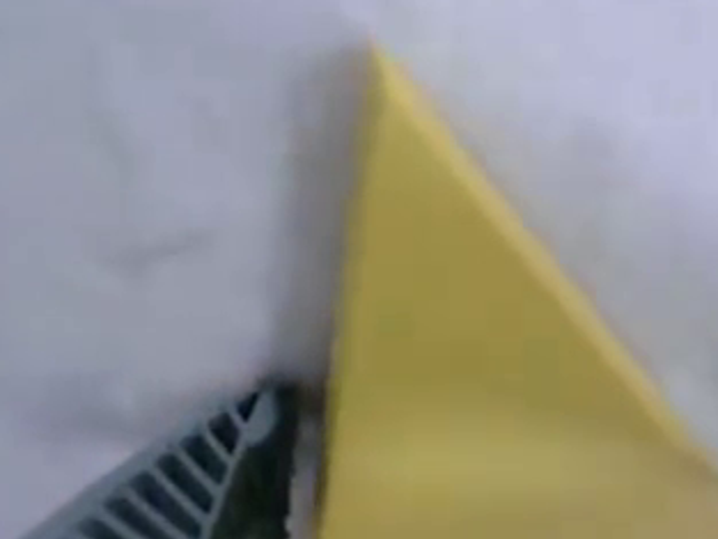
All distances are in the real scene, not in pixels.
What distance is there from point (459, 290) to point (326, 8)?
0.110 feet

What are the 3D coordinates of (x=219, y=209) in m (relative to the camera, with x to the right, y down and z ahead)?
(-0.015, -0.006, 0.110)

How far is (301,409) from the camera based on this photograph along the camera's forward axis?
0.122m

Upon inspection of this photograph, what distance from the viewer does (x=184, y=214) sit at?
4.35 inches

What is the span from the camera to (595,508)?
12.6cm

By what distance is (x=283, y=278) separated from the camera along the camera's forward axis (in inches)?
4.52

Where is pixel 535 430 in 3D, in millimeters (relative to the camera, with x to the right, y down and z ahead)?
(20, 19, 121)

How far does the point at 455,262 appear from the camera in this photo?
0.112 meters

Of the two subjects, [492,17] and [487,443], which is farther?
[487,443]

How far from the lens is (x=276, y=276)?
11.5cm

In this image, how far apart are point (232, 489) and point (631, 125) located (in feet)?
0.181

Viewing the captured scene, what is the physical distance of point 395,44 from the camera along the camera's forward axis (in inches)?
4.01

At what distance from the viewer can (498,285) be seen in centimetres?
11.3

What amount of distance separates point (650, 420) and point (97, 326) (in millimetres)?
64

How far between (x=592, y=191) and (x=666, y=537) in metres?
0.045

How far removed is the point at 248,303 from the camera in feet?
0.381

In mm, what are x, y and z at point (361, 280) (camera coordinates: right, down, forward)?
(0, 1, 113)

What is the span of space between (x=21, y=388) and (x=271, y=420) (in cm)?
3.0

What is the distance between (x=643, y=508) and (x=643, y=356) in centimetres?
1.9

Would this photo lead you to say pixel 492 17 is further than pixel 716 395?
No
